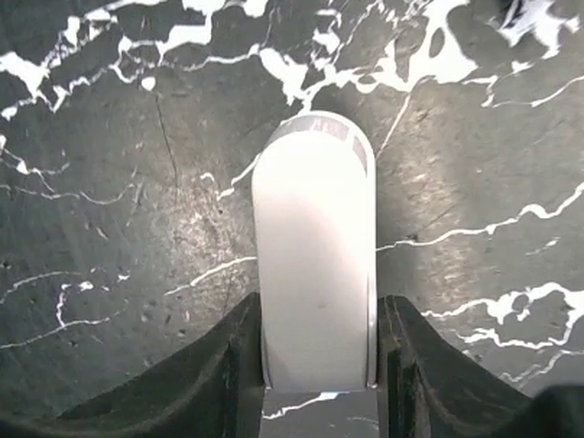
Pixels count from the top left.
estimated depth of the spot at pixel (187, 123):
0.194 metres.
line length the spot at pixel (568, 12) to the spot at pixel (187, 123):
0.130 metres.
the spot at pixel (466, 194) camera range:
0.190 metres.
the spot at pixel (315, 19) distance from lens:
0.185 metres.
the spot at pixel (568, 12) depth:
0.178 metres.
distance camera to the spot at pixel (201, 259):
0.201 metres.
